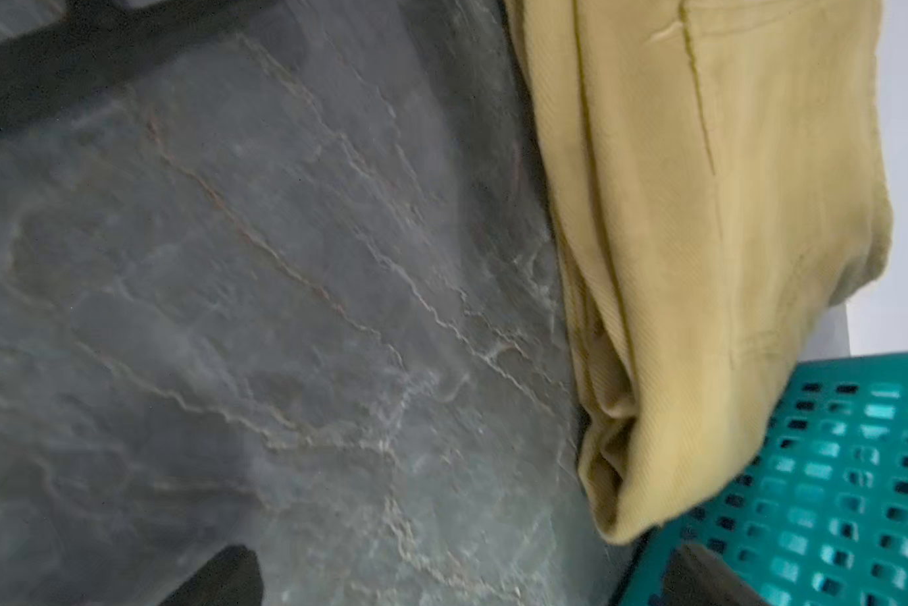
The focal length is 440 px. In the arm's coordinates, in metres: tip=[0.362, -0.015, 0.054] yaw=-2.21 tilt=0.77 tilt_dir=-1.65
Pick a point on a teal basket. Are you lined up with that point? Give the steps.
Teal basket: pixel (846, 524)
Going straight down, the gripper lands at: (363, 496)
Offset right in the image ≈ 0.154 m
Offset up in the image ≈ -0.028 m
Image right, in the arm's axes = (cos(yaw), sin(yaw)) = (cos(-2.21), sin(-2.21)) = (-0.597, -0.803)
Image up, in the arm's axes = (-sin(yaw), cos(yaw)) = (0.803, -0.597)
Move = offset right * image right + offset up * image up = 0.154 * (-0.597, -0.803) + (-0.028) * (0.803, -0.597) = (-0.114, -0.107) m
Goal = tip + move = (0.362, -0.015) + (-0.114, -0.107) = (0.248, -0.122) m
Distance to move = sqrt((-0.114)^2 + (-0.107)^2) = 0.156 m
Lined up (within 0.02 m)? 0.156 >= 0.02, so no
